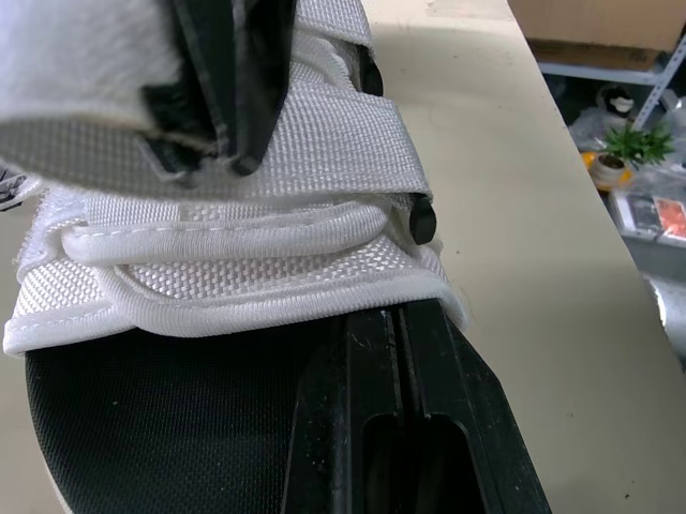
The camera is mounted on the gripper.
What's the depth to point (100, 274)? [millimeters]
79 mm
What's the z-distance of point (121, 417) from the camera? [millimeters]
83 mm
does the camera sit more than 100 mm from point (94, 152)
no
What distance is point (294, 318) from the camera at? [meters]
0.076 m
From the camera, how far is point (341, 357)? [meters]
0.067 m
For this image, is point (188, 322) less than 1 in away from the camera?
no
